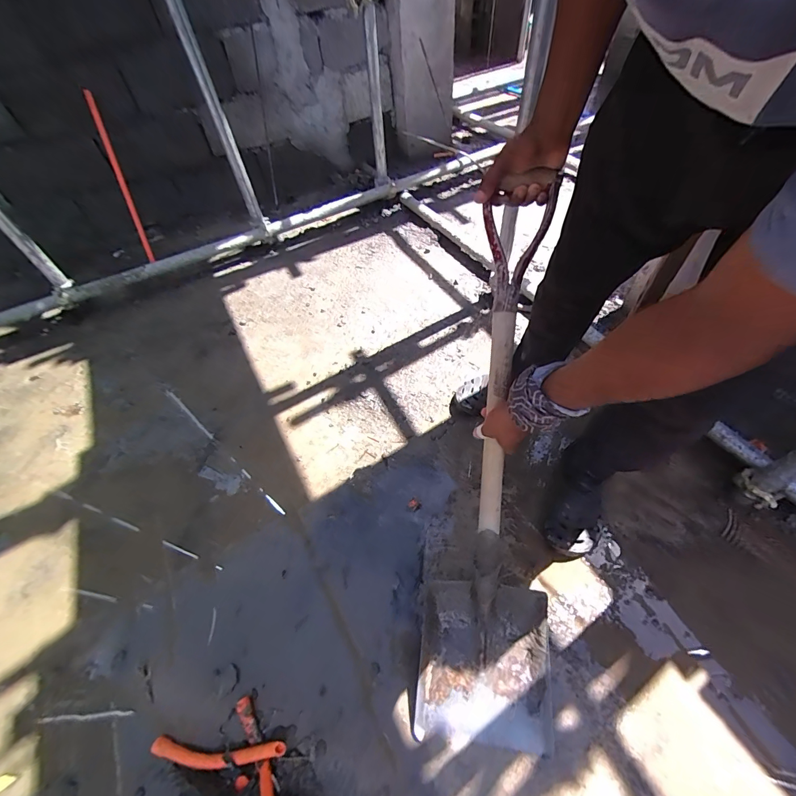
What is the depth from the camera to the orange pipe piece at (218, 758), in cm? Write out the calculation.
Edge pixels: (150, 750), (283, 755)
Real span across the line of sight ≈ 23.7 cm
Apparent span = √((283 - 150)² + (755 - 750)²) = 133 px
Focal length ≈ 370 px
Depth = focal length × real span / apparent span = 370 × 23.7 / 133 = 65.9 cm
